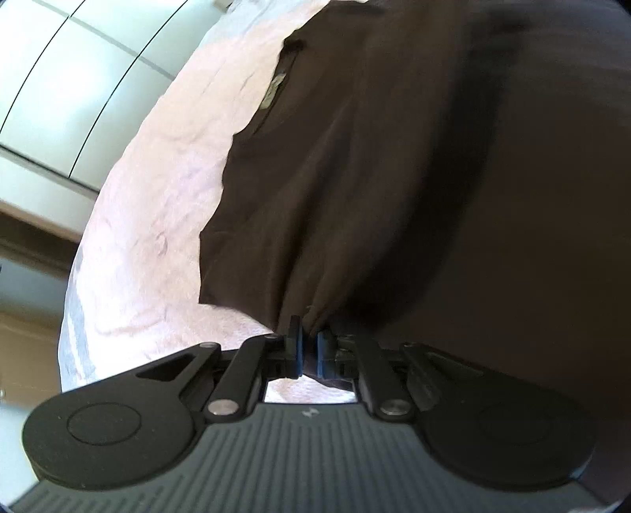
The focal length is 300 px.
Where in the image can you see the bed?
(149, 221)

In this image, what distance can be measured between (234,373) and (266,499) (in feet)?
0.147

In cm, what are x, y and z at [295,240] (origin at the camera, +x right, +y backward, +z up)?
(-1.2, -20.9, 1.1)

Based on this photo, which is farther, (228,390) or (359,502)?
(228,390)

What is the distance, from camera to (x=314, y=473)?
0.042 metres

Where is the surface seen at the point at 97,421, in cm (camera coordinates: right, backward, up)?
(-4.9, -4.5, -3.7)

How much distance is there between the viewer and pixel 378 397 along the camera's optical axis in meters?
0.065

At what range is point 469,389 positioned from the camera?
0.205ft

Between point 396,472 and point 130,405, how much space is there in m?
0.060

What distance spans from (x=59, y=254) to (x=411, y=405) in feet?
7.039

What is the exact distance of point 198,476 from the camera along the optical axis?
0.039 m

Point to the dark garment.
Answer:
[414, 178]

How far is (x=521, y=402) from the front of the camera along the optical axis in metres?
0.053

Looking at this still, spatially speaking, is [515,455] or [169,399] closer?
[515,455]

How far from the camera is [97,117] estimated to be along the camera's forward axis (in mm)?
1266

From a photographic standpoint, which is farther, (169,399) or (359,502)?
(169,399)

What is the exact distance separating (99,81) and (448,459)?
2008 millimetres

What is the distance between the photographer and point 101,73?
1.139 m

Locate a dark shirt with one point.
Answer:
[394, 165]

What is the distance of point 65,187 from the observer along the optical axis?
1305 millimetres
